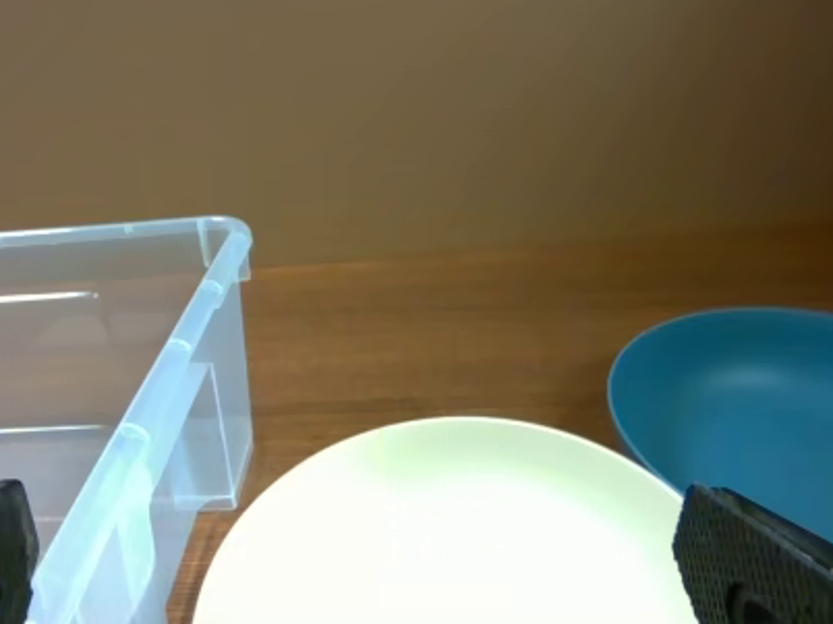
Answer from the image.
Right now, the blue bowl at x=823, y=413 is 0.387 meters from the gripper tips.
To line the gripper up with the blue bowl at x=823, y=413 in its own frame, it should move 0.255 meters right and 0.162 meters down.
